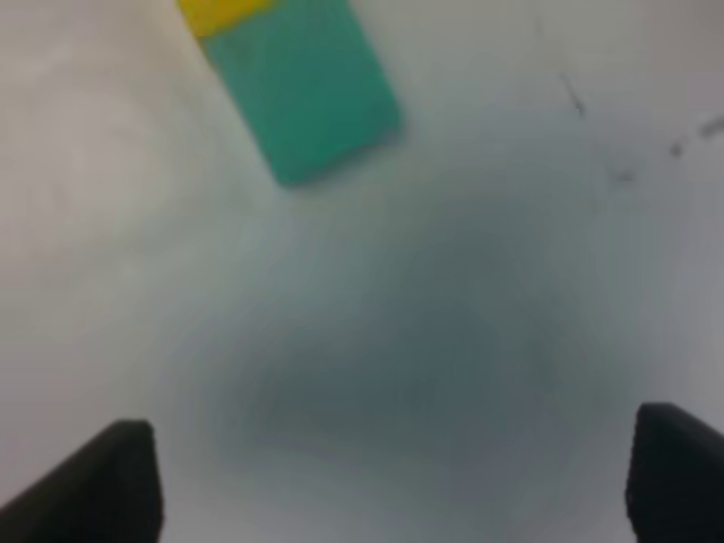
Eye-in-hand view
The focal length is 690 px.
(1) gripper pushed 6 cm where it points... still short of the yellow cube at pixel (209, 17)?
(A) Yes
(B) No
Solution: (A)
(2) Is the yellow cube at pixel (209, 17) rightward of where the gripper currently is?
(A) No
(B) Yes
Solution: (A)
